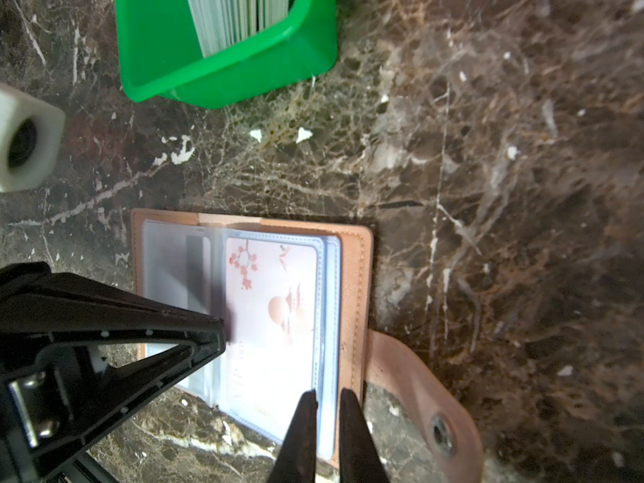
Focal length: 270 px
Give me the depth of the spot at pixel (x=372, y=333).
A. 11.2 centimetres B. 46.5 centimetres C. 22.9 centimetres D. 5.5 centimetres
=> A.
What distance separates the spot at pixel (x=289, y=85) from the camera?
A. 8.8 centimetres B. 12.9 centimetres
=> B.
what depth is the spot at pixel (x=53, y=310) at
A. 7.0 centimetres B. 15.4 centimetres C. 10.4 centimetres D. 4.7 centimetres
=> C.
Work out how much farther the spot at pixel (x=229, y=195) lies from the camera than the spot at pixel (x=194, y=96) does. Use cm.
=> 2.2 centimetres
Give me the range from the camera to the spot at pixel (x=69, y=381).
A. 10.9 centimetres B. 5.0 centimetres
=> A.
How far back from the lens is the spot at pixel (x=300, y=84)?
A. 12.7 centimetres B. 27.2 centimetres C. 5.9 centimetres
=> A.
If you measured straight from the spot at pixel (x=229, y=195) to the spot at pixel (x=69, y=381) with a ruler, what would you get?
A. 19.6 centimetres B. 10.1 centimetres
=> B.
